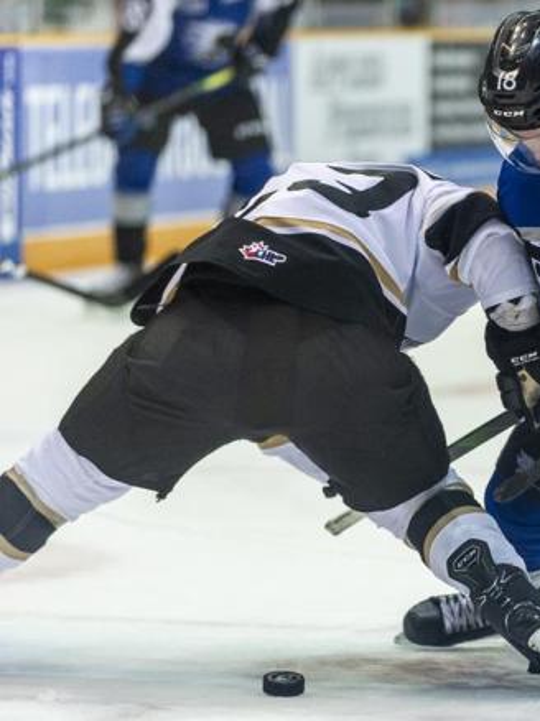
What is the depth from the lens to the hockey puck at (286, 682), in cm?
596.9
